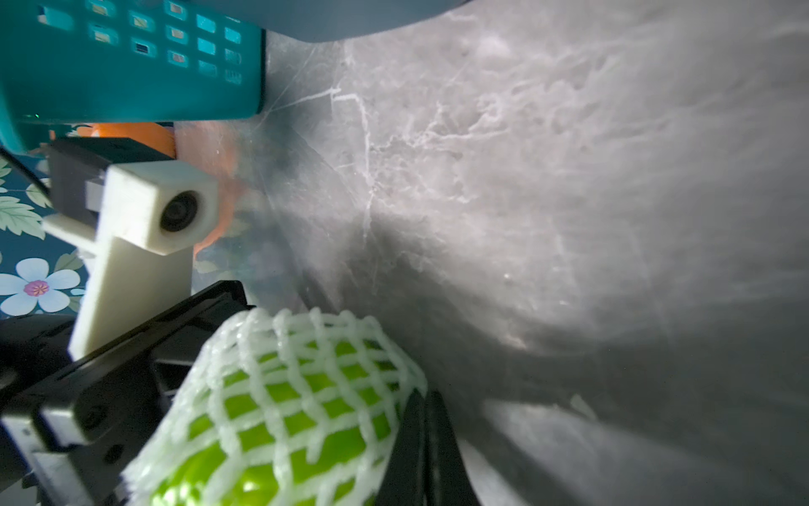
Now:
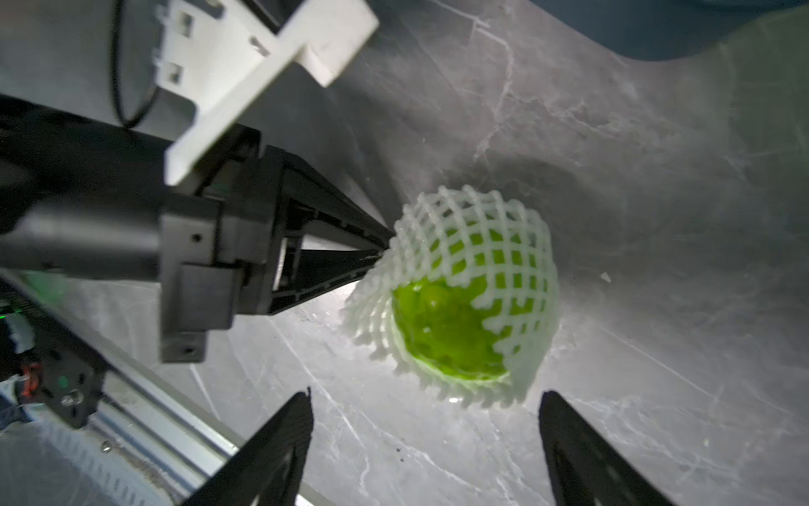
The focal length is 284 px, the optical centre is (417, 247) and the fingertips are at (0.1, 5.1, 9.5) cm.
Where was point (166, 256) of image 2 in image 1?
[20, 447]
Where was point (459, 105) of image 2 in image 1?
[341, 185]
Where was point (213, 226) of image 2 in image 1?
[31, 421]
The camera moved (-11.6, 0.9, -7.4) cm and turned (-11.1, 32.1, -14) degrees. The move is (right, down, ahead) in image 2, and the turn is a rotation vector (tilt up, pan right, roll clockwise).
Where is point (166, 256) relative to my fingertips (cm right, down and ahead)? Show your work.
In image 1: (20, 447)
Lens distortion: small
Corrected for the turn = (20, 447) rotated by (11.1, -32.1, 14) degrees = (-3111, 590)
Parallax in x = -3111 - 166 = -3277 px
Pixels from centre = -3111 - 417 = -3528 px
Depth = (focal length * move right - pixels from centre * move ahead) / parallax = (284 * (-11.6) - (-3528) * (-7.4)) / (-3277) = (-3294.4 - 26107.2) / (-3277) = -29401.6 / (-3277) = 9.0 cm
Right of the camera = (x - centre x) * depth / focal length = (166 - 417) * 9.0 / 284 = -8.0 cm
Down from the camera = (y - centre y) * depth / focal length = (256 - 247) * 9.0 / 284 = 0.3 cm
From the fingertips = (right, down, depth) - fingertips = (-8.0, 0.3, 9.0) - (0.1, 5.1, 9.5) = (-8.1, -4.8, -0.5) cm
Is that point where the fingertips would close? no
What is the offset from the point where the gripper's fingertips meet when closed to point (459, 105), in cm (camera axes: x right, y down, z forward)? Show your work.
In image 1: (341, 185)
Lens distortion: small
Corrected for the turn = (341, 185) rotated by (11.1, -32.1, 14) degrees = (134, 31)
Parallax in x = 134 - 459 = -325 px
Pixels from centre = 134 - 417 = -283 px
Depth = (focal length * move right - pixels from centre * move ahead) / parallax = (284 * (-11.6) - (-283) * (-7.4)) / (-325) = (-3294.4 - 2094.2) / (-325) = -5388.6 / (-325) = 16.6 cm
Right of the camera: about 2.4 cm
Down from the camera: about -7.7 cm
From the fingertips = (right, down, depth) - fingertips = (2.4, -7.7, 16.6) - (0.1, 5.1, 9.5) = (2.3, -12.8, 7.1) cm
Is that point where the fingertips would close? no
